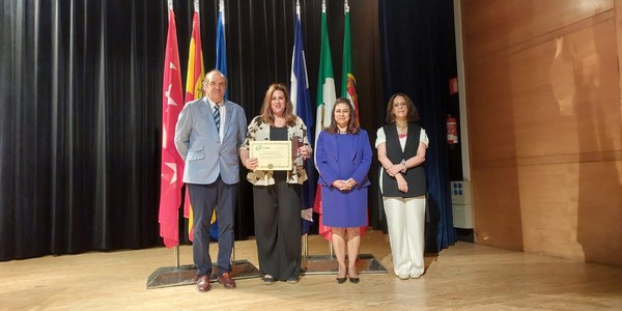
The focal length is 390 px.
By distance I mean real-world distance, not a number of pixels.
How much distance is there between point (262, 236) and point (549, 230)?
252 cm

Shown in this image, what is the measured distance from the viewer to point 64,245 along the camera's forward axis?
13.7ft

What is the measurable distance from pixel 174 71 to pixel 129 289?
171cm

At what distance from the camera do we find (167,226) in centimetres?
308

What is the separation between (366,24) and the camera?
571 cm

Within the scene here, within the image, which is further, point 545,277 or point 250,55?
point 250,55

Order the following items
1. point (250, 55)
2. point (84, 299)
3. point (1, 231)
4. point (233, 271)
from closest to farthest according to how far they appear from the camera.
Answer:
point (84, 299), point (233, 271), point (1, 231), point (250, 55)

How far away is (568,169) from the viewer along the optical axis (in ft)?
10.7

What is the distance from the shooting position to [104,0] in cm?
442

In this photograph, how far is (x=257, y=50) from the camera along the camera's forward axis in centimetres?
499

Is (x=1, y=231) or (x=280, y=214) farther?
(x=1, y=231)

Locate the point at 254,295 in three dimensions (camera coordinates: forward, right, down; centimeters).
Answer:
(244, -35, 87)

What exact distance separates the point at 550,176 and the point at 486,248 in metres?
0.97

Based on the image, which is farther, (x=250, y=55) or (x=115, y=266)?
(x=250, y=55)

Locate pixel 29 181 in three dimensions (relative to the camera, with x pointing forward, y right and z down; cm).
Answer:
(405, -290, 27)

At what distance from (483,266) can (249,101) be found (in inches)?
126

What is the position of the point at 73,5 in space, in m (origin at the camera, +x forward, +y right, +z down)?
(4.28, -2.59, -1.63)

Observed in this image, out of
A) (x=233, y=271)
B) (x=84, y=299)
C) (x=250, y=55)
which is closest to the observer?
(x=84, y=299)

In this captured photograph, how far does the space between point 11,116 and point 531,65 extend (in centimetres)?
510

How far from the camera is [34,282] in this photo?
2992 mm

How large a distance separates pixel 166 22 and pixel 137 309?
353cm

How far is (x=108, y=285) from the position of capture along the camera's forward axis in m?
2.83

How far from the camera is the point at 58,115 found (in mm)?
4172
